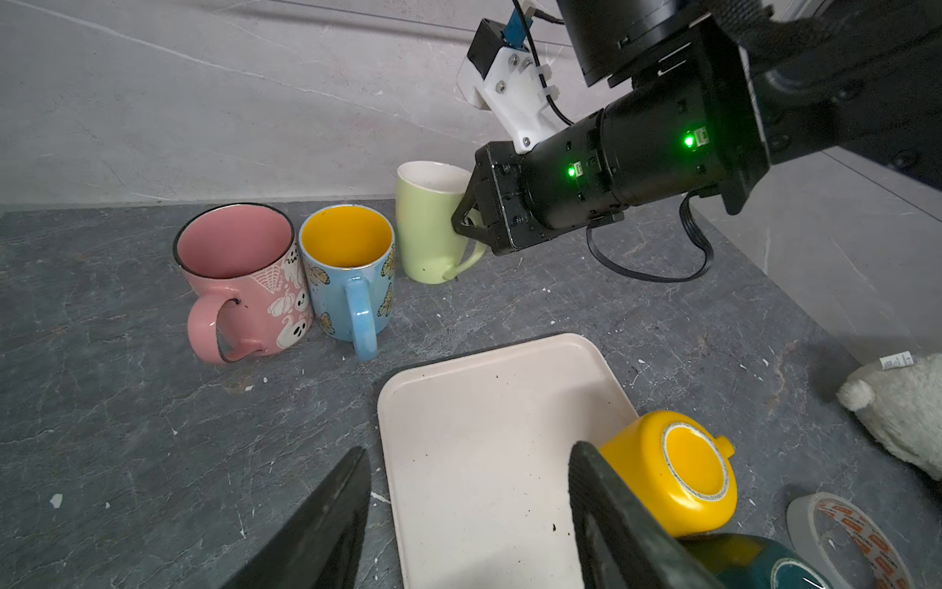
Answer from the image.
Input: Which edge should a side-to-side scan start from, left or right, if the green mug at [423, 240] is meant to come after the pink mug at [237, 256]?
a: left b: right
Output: a
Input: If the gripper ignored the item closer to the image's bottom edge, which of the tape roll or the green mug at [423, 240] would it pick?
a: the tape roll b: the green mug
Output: b
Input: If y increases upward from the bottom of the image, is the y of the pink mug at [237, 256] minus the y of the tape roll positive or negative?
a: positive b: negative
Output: a
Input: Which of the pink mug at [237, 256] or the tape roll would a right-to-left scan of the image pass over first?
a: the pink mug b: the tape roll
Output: b
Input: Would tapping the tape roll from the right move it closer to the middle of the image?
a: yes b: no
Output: a
